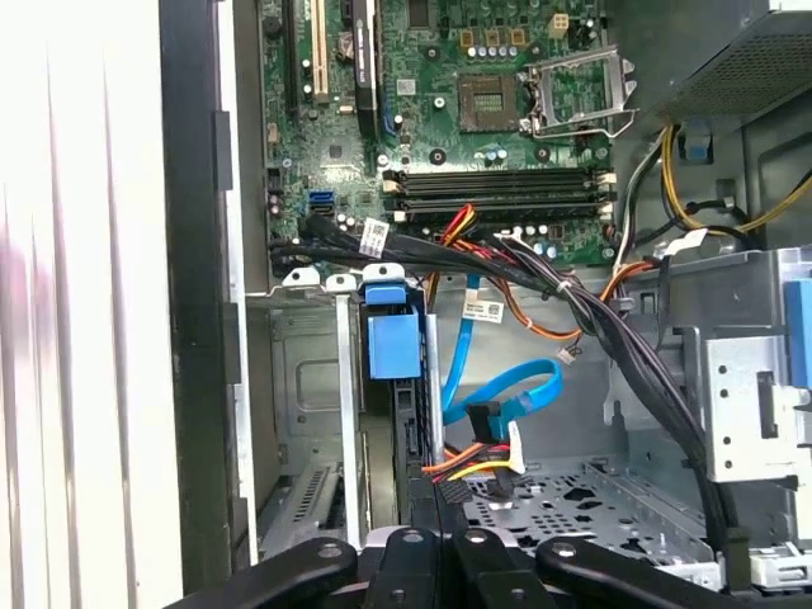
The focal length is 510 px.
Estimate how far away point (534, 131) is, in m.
0.354
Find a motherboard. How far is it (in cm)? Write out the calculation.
Position in the image: (412, 111)
Edge pixels: (267, 132), (612, 132)
Span in pixels = 612 - 267 = 345 px
Physical span ≈ 23.8 cm
Distance from the camera = focal length × physical span / span in pixels = 510 × 23.8 / 345 = 35.2 cm
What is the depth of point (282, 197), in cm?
34.8
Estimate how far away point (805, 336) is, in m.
0.203
